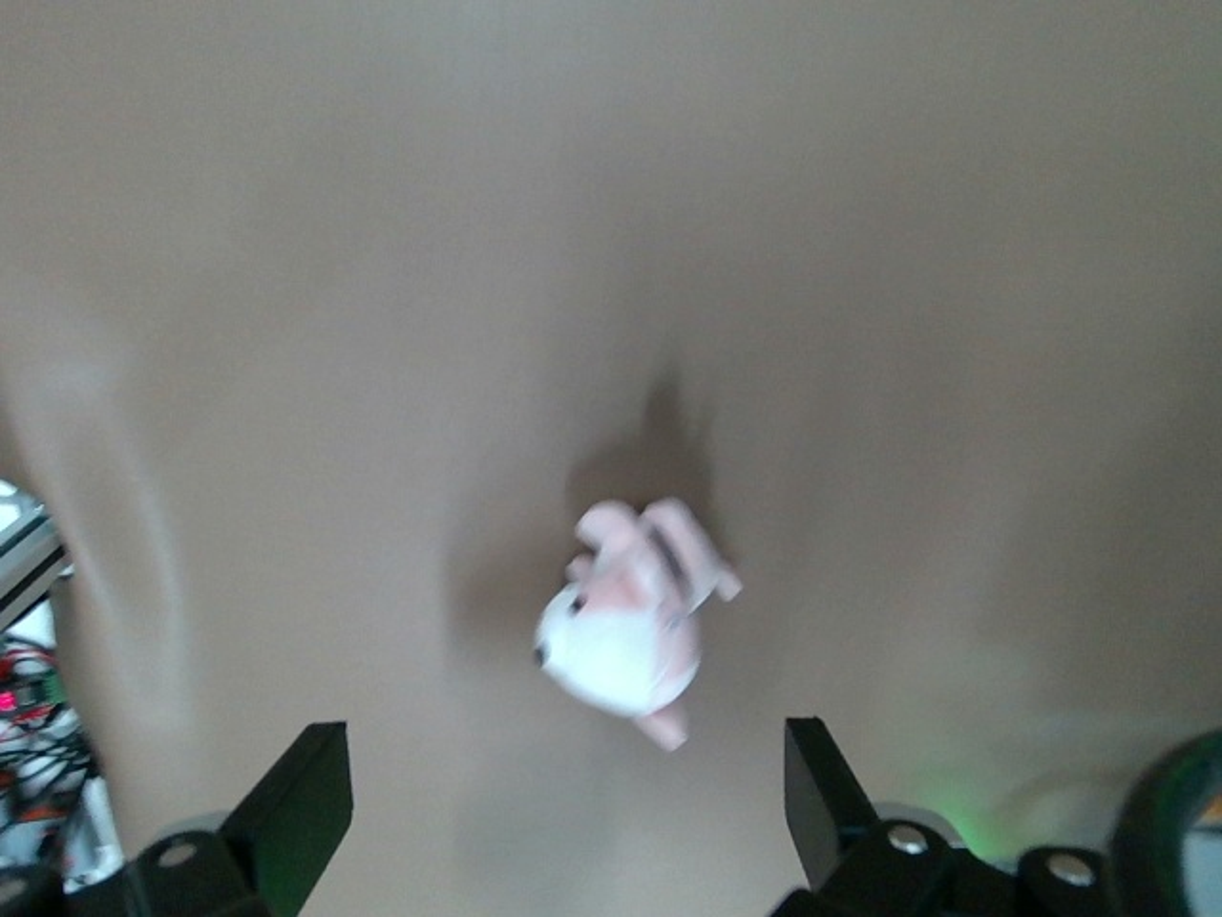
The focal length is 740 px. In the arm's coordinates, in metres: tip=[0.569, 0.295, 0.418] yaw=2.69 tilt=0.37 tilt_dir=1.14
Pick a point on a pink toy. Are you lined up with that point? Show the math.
Pink toy: at (617, 640)
Spot straight below the gripper: (586, 272)
Gap right in the picture ≈ 0.017 m
Gap up in the picture ≈ -0.213 m
Picture right, in the arm's axes = (cos(yaw), sin(yaw)) = (cos(2.69), sin(2.69)) = (-0.900, 0.436)
Picture up, in the arm's axes = (-sin(yaw), cos(yaw)) = (-0.436, -0.900)
Move = gap right × picture right + gap up × picture up = 0.017 × (-0.900, 0.436) + (-0.213) × (-0.436, -0.900) = (0.078, 0.199) m
New position = tip + move = (0.569, 0.295) + (0.078, 0.199) = (0.647, 0.494) m
Length of the move = √(0.078² + 0.199²) = 0.214 m
Lined up (within 0.02 m)? 0.214 ≥ 0.02, so no
